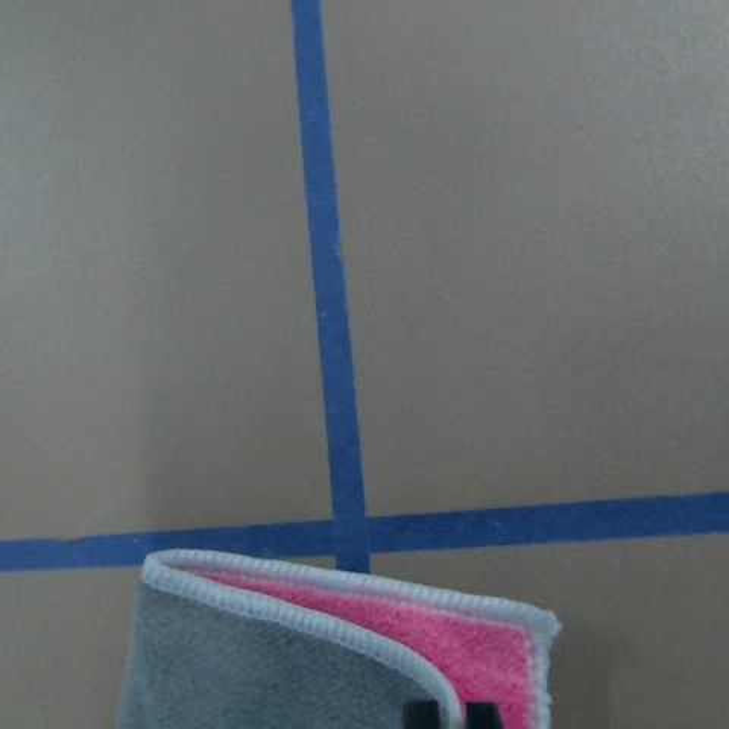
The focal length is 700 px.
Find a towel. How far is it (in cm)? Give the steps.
Position in the image: (245, 641)
Opposite edges: (131, 639), (552, 639)
Apparent span = 552 - 131 = 421 px
Actual span ≈ 11.4 cm
Depth = focal length * actual span / apparent span = 700 * 11.4 / 421 = 19.0 cm
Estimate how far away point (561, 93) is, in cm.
20.4
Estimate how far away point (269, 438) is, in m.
0.213
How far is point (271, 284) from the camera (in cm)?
22.0
